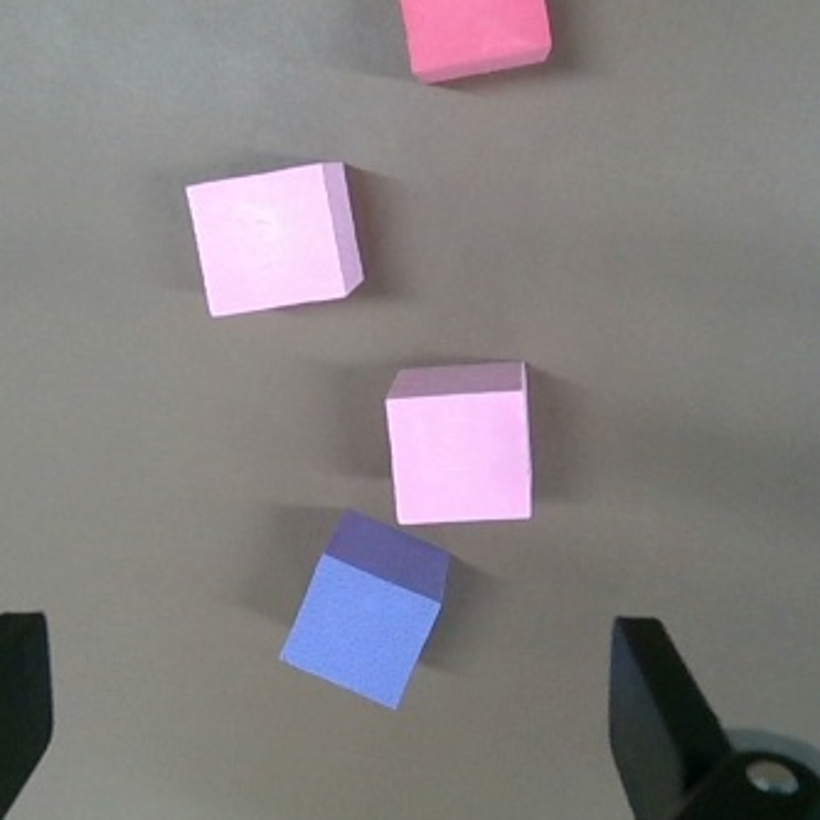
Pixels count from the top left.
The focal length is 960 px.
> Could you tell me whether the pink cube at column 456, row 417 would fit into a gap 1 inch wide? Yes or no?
No
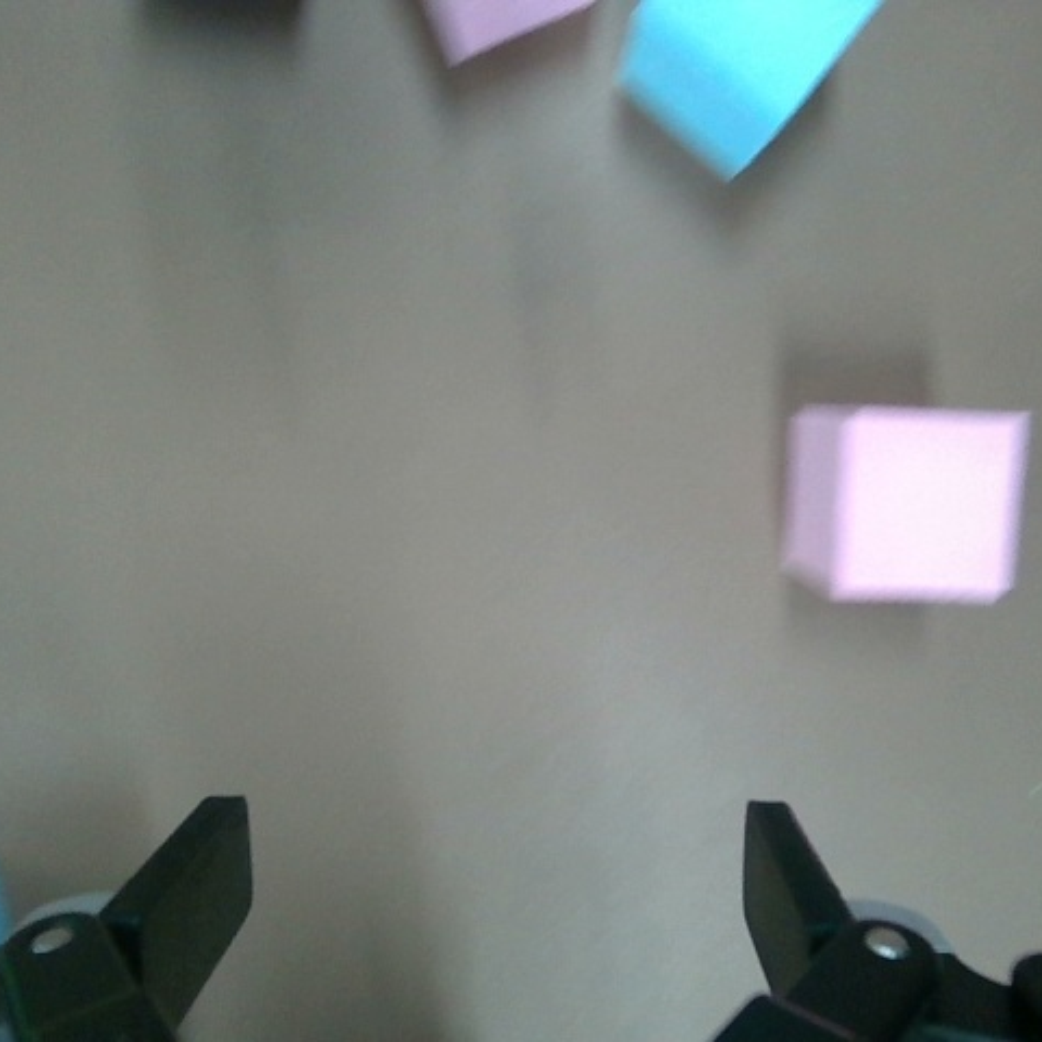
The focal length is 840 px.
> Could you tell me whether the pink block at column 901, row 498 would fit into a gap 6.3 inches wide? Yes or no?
Yes
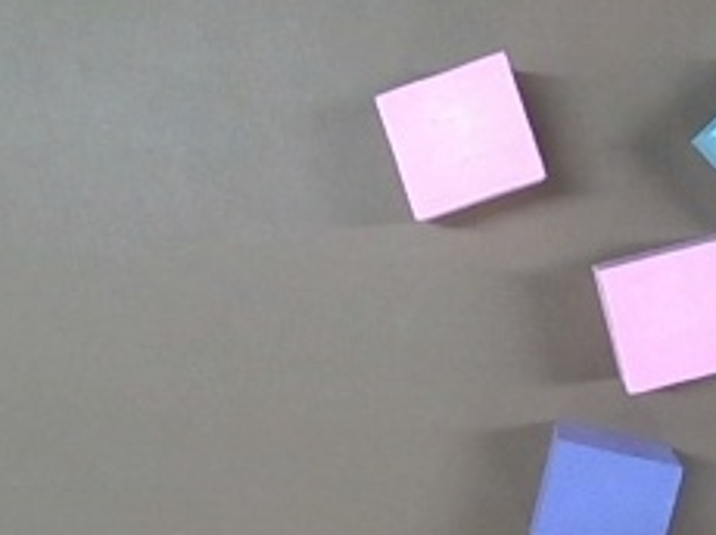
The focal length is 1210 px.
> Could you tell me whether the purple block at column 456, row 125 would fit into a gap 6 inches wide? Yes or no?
Yes
